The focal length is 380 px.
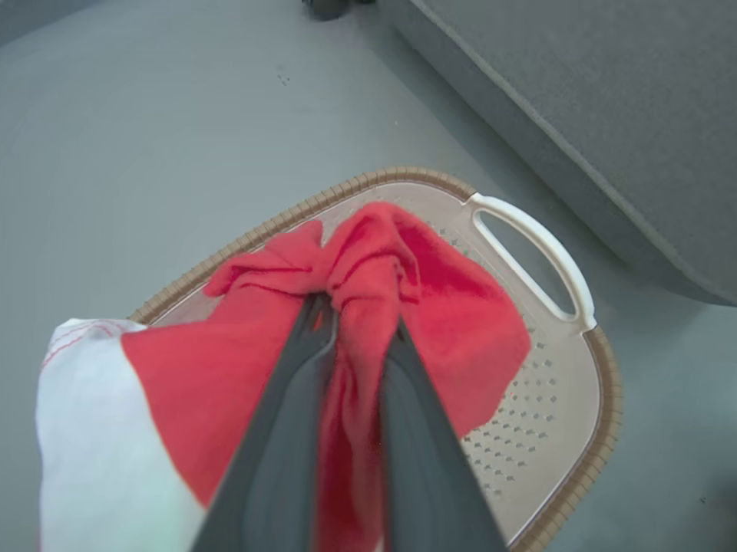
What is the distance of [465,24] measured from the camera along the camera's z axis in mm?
344

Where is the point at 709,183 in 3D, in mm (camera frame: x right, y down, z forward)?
(237, -64, 266)

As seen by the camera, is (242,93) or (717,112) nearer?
(717,112)

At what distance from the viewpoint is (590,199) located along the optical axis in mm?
362

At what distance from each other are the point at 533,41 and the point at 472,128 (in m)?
0.17

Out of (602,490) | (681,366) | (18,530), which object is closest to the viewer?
(18,530)

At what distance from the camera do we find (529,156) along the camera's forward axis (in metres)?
0.40

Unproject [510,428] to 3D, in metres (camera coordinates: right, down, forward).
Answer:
(0.115, 0.125, 0.317)

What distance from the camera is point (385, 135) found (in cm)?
45.8

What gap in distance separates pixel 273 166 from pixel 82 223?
0.22 meters

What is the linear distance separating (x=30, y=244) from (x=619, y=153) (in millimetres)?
562

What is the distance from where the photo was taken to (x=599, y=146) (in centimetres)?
31.4

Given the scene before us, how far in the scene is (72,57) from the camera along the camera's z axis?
0.43 metres

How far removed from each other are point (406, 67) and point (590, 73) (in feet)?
0.88

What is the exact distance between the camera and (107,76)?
429 mm

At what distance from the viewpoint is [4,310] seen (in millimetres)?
338

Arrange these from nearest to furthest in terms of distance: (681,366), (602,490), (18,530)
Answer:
(18,530)
(602,490)
(681,366)

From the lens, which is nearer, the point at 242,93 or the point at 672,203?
the point at 672,203

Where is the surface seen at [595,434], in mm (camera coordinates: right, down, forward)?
(140, 98, 241)

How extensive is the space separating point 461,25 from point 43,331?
1.645 feet

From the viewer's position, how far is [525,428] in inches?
11.88

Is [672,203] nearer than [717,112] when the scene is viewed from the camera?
No

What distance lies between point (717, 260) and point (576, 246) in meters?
0.16
